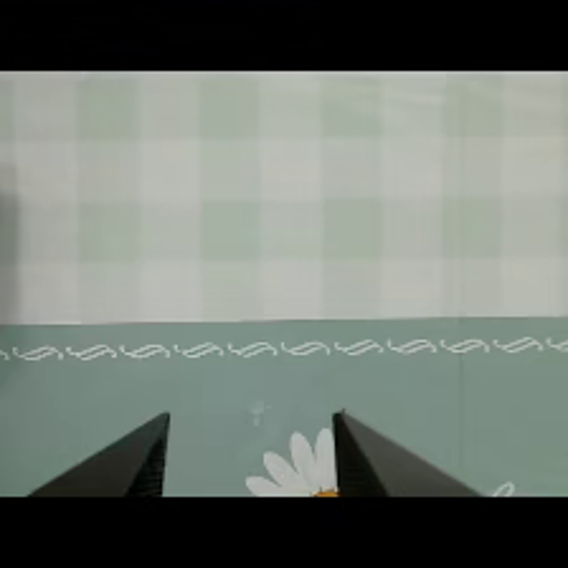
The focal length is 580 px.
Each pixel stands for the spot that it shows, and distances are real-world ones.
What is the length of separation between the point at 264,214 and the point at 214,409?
0.139 meters

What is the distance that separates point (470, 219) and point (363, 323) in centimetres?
10.3

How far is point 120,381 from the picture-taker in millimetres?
400

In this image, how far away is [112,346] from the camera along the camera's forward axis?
39.9cm

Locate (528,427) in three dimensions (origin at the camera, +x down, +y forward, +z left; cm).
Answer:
(7.8, 40.9, -19.8)

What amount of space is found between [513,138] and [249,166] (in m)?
0.183

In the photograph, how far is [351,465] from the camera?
0.572 ft

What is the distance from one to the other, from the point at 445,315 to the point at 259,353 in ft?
0.432

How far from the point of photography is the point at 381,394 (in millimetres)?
406

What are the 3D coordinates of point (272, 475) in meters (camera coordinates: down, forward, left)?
(0.112, 0.405, -0.018)

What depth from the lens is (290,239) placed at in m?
0.401

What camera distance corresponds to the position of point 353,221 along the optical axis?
401 mm

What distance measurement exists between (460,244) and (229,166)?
0.168m

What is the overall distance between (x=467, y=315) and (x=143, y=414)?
23.5 centimetres

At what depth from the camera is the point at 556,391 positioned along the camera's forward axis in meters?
0.408

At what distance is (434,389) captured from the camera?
40.7cm

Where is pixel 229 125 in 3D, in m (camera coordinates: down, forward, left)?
(-0.129, 0.395, 0.012)

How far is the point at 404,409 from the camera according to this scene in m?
0.406
